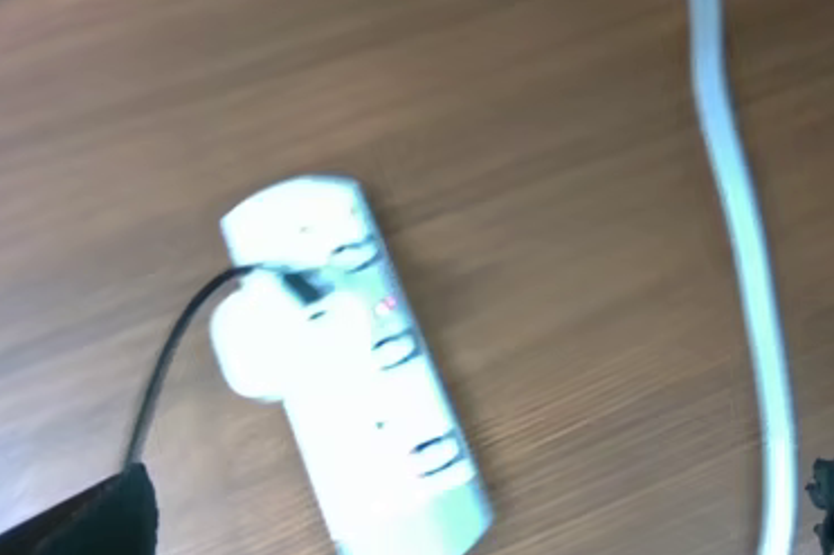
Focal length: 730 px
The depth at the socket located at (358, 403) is 34 cm.
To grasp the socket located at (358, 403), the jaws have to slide left.
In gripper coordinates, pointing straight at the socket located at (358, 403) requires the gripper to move down.
